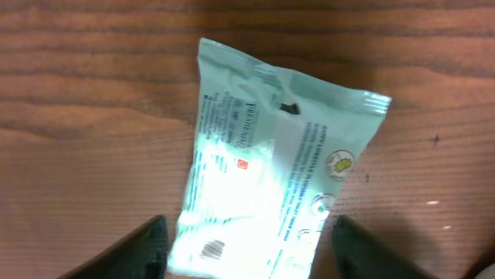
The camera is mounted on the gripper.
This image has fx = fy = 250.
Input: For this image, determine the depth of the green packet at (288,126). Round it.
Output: 4 inches
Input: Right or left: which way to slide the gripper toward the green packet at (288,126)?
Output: right
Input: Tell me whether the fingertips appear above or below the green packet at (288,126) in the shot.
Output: below
